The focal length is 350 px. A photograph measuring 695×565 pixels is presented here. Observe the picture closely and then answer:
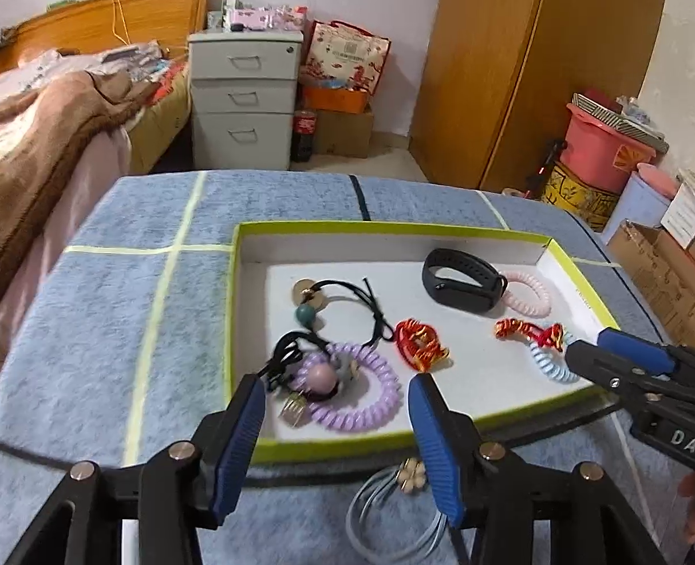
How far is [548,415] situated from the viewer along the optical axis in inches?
7.46

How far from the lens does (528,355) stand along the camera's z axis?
22.4cm

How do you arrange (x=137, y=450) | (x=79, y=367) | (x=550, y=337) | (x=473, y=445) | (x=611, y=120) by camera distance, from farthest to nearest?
(x=611, y=120)
(x=550, y=337)
(x=79, y=367)
(x=137, y=450)
(x=473, y=445)

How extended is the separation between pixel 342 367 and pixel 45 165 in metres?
0.608

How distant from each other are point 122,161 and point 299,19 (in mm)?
1014

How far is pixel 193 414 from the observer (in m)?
0.157

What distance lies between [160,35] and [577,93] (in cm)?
162.9

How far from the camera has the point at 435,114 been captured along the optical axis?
4.541 ft

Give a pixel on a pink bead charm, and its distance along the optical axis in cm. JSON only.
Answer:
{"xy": [319, 376], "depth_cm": 16.7}

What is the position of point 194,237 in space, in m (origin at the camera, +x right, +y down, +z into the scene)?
(-0.118, -0.035, 0.255)

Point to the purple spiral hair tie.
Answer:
(358,390)

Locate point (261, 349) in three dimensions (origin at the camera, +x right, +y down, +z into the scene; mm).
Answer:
(-49, 38, 194)

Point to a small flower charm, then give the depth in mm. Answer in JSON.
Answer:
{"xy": [411, 475], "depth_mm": 143}

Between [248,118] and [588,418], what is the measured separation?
51.24 inches

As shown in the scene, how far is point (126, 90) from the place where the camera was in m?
0.848

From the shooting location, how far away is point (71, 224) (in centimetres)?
43.5

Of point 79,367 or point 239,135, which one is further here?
point 239,135

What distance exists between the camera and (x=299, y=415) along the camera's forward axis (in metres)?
0.166

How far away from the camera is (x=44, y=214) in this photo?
38.4 cm

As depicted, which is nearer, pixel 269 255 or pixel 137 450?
pixel 137 450
